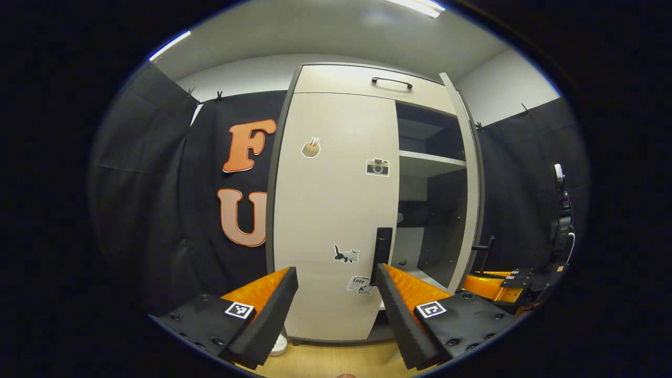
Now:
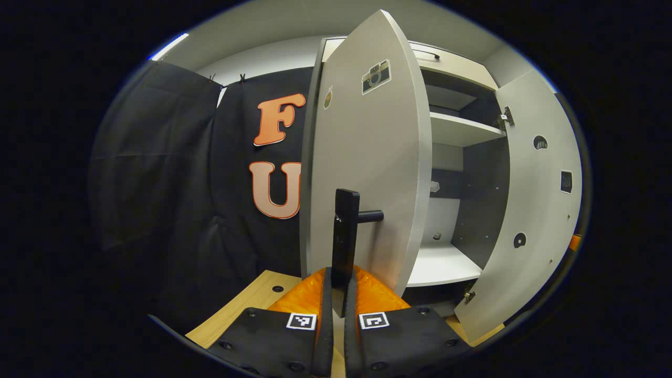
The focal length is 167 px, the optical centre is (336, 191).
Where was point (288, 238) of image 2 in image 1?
[256, 265]
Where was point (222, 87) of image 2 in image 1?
[199, 103]
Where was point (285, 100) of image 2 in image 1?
[257, 125]
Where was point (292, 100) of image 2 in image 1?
[263, 126]
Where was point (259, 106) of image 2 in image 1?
[231, 129]
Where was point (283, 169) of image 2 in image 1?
[251, 198]
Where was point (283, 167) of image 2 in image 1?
[251, 196]
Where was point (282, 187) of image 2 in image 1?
[250, 216]
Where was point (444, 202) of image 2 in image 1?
[408, 231]
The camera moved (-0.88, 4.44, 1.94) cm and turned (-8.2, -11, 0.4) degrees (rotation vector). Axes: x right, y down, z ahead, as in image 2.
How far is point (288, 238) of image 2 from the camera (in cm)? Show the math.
Match in image 1: (256, 265)
Lens distortion: too large to triangulate
Estimated depth ≈ 82.4 cm
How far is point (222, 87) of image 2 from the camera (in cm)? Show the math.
Match in image 1: (199, 103)
Lens distortion: too large to triangulate
Estimated depth ≈ 69.6 cm
